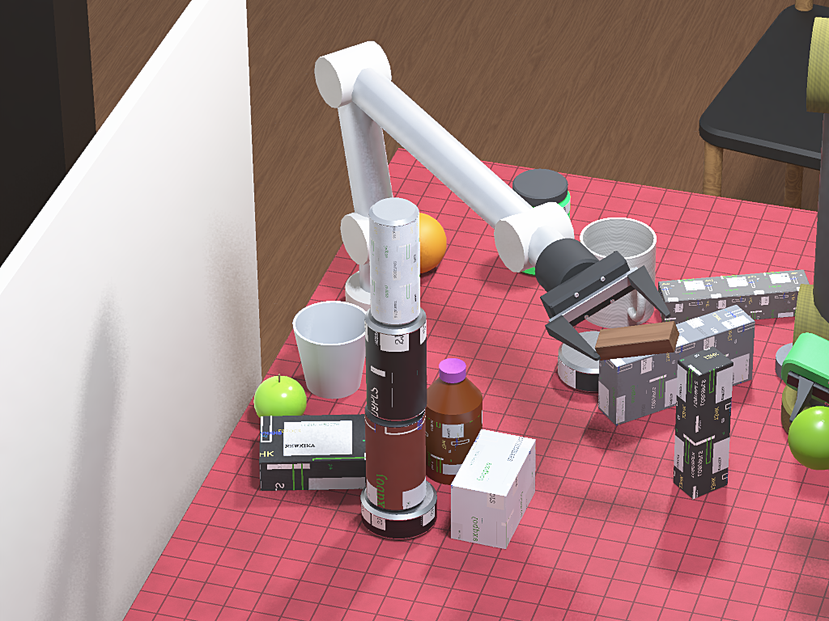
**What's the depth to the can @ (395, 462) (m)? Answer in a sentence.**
It's 3.98 m away.

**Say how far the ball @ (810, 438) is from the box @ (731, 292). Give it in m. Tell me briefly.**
Just about 0.62 m.

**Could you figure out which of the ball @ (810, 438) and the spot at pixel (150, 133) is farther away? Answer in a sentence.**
The spot at pixel (150, 133) is farther.

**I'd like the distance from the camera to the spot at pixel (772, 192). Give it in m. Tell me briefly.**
About 6.05 m from the camera.

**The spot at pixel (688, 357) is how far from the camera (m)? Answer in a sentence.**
It's about 4.02 m away.

